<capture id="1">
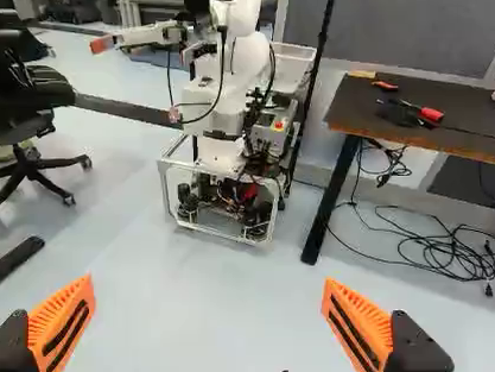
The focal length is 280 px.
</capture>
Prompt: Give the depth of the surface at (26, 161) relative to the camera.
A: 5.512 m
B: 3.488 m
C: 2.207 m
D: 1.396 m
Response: D

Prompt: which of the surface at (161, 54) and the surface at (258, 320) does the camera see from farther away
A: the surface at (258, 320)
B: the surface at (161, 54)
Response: B

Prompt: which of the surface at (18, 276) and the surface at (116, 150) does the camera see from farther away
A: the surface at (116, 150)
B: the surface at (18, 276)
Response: A

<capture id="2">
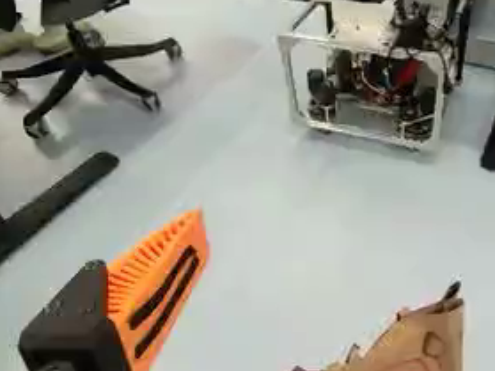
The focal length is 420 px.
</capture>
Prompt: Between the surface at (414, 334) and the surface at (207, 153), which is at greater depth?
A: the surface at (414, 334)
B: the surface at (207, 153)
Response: B

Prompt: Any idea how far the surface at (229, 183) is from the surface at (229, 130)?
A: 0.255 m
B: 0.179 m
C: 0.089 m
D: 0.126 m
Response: A

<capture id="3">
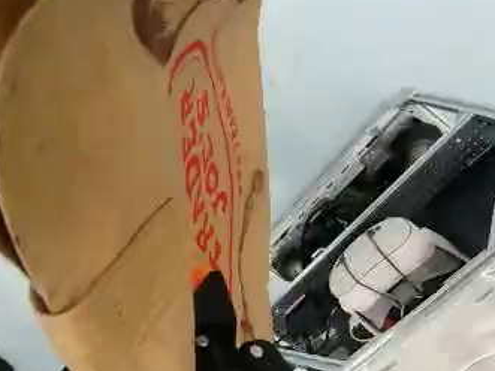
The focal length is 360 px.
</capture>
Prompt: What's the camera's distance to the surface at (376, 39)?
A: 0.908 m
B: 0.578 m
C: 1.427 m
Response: A

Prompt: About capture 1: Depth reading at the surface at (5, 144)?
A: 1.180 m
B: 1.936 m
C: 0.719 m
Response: A

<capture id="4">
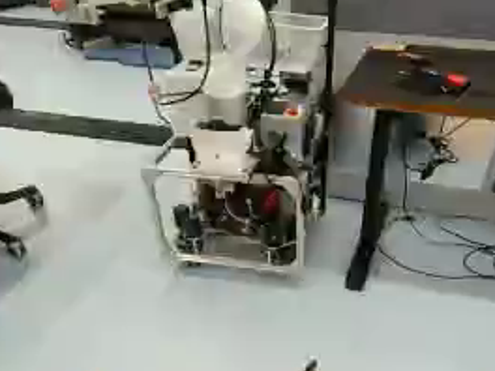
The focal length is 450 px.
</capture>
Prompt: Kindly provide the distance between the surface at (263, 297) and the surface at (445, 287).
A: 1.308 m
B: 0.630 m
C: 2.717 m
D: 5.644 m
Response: B

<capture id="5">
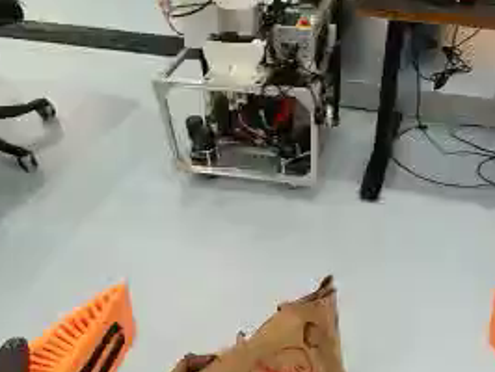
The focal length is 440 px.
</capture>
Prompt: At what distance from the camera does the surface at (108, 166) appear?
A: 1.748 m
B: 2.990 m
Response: A

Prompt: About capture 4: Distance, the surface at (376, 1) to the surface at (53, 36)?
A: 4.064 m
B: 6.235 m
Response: A

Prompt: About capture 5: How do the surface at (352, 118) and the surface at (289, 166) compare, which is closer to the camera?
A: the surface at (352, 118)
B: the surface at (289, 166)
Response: B

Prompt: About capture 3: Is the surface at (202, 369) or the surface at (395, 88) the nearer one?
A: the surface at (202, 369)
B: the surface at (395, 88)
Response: A

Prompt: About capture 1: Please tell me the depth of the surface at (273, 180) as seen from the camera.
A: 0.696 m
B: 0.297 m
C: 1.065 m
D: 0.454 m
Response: C

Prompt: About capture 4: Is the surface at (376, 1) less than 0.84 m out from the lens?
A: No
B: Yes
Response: A

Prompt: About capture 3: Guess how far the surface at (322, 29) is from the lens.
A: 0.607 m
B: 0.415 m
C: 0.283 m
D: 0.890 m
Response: D

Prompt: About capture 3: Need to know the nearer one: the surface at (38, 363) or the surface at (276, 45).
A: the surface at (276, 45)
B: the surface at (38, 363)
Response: A

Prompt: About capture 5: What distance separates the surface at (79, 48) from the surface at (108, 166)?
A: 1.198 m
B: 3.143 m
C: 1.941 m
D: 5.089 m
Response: A

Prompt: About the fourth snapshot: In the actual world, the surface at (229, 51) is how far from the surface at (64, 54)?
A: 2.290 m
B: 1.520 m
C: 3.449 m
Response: C

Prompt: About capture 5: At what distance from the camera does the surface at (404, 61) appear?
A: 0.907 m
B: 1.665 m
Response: B

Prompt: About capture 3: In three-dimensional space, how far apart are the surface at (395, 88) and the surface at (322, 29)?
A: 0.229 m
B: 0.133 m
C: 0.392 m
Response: A

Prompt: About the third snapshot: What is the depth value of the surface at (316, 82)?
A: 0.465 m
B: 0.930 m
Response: B

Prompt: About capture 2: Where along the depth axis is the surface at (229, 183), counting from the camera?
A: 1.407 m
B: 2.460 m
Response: A

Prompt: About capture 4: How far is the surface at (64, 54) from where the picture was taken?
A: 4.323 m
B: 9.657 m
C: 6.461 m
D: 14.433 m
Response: A

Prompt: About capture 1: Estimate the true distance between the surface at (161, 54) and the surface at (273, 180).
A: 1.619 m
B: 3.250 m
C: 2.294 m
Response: B

